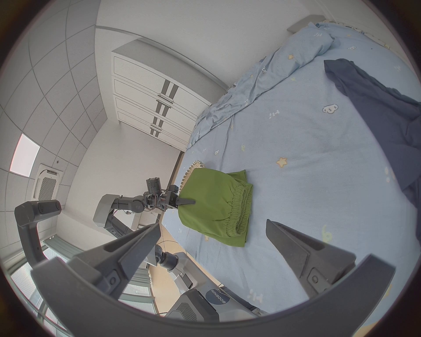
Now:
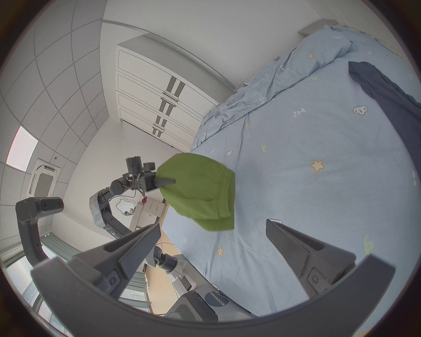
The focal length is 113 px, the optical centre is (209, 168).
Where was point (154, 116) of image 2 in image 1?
[151, 117]
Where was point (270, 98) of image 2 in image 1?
[252, 100]
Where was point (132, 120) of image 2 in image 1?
[130, 122]
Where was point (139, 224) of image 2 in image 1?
[141, 222]
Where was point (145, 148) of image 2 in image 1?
[144, 149]
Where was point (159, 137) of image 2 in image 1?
[157, 137]
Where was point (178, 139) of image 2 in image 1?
[175, 138]
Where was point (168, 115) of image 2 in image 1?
[164, 116]
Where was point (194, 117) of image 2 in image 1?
[189, 117]
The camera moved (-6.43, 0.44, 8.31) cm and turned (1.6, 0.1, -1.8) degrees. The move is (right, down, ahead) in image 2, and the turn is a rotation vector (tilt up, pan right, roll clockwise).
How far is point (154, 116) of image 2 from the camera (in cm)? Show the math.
Same point in image 1: (151, 117)
Lens distortion: too large to triangulate
Depth ≈ 172.3 cm
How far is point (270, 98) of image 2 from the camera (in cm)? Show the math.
Same point in image 1: (252, 100)
Lens distortion: too large to triangulate
Depth ≈ 51.4 cm
